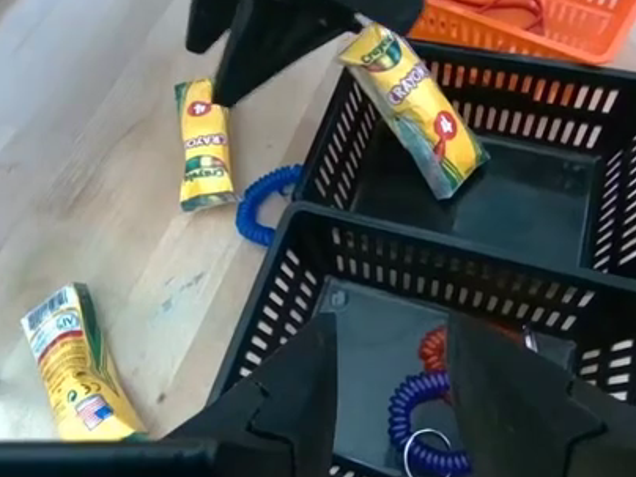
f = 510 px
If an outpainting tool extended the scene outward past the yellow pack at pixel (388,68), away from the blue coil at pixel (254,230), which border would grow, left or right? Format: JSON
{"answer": "right"}
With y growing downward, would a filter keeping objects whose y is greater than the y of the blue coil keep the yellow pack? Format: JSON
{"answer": "no"}
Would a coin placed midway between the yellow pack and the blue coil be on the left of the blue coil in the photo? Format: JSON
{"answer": "no"}
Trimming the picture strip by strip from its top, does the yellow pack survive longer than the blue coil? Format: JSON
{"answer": "no"}
